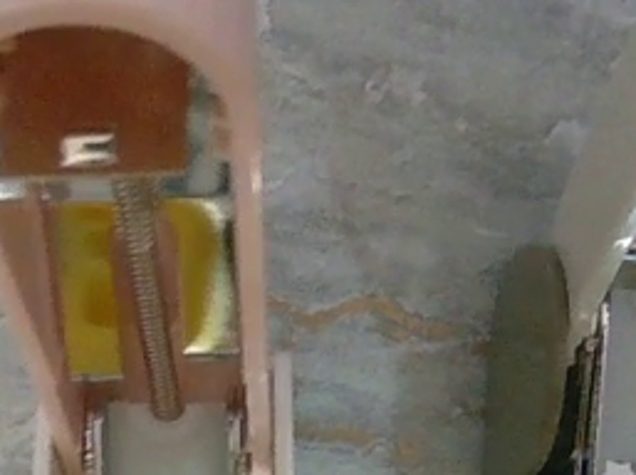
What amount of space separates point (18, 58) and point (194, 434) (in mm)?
48

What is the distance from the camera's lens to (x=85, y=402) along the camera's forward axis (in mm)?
92

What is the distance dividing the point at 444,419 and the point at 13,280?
0.225ft

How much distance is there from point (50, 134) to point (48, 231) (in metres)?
0.014

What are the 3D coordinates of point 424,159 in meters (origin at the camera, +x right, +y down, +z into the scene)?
(0.013, -0.010, 0.127)

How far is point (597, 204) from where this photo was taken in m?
0.095

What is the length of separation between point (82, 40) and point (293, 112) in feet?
0.221

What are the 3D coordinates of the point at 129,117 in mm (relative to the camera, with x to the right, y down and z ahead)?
(-12, -8, 62)

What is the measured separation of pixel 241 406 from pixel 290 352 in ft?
0.094

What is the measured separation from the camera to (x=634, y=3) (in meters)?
0.131

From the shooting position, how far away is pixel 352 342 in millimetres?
124

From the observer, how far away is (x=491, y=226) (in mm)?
127

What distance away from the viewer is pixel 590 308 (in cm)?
9.8

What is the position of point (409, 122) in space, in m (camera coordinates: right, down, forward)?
(0.011, -0.014, 0.128)

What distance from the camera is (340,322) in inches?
4.89

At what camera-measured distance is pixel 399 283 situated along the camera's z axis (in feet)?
0.411

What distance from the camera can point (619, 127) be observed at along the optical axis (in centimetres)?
9.1
